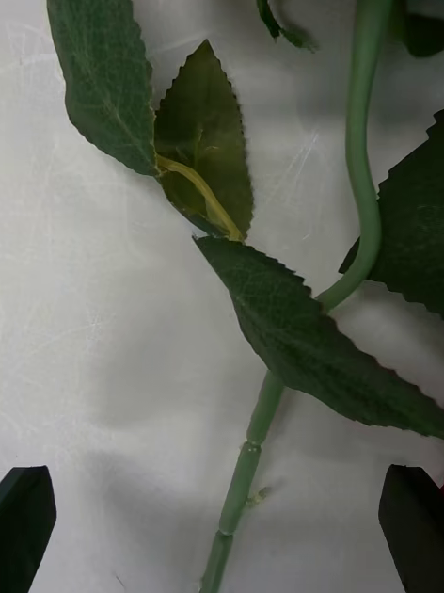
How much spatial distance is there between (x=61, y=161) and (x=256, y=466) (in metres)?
0.110

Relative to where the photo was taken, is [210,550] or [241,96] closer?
[241,96]

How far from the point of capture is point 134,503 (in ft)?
0.424

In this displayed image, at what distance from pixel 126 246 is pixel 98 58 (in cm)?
5.3

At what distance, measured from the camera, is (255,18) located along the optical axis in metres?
0.097

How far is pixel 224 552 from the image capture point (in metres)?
0.119

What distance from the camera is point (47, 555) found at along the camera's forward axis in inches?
5.43

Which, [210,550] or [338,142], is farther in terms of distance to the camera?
[210,550]

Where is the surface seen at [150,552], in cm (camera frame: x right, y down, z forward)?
(-2.6, 9.3, 13.2)

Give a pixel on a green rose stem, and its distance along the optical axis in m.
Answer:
[254, 436], 0.109 m

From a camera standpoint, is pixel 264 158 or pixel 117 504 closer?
pixel 264 158

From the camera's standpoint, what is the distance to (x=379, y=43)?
0.075 m

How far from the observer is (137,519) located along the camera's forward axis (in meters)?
0.130

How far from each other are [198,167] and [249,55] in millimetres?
33

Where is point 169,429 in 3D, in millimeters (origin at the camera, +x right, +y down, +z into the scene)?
(-17, 44, 122)

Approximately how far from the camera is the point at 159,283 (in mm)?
113

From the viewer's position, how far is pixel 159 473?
12.6 centimetres

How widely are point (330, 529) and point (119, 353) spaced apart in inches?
3.58
